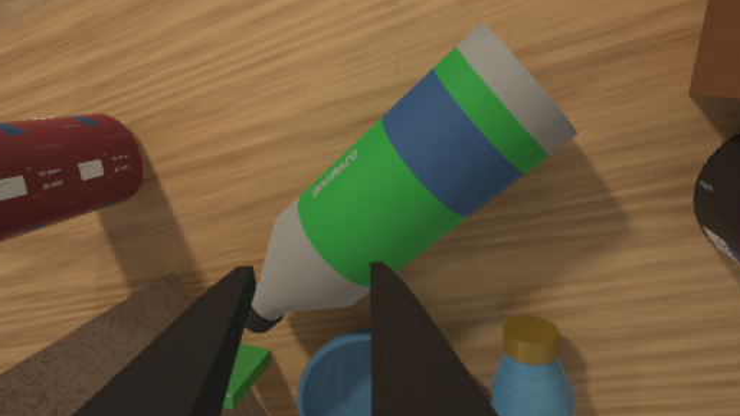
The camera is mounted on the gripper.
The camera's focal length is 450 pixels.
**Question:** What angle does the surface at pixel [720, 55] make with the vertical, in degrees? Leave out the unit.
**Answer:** 0

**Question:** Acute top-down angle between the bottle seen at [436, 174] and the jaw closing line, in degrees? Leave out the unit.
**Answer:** 41

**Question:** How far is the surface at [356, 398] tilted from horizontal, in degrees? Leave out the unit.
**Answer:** 1

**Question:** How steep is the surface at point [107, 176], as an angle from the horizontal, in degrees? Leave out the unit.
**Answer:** 90

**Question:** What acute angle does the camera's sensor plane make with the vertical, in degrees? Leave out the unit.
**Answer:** 68

